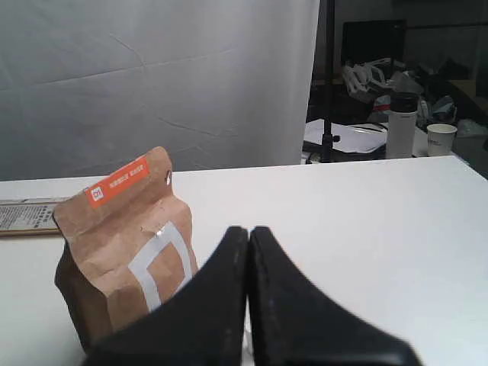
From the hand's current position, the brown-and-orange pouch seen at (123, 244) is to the left.
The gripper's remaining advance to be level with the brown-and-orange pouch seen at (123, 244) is 16.2 cm.
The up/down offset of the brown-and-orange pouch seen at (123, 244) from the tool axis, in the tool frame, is 9.0 cm down.
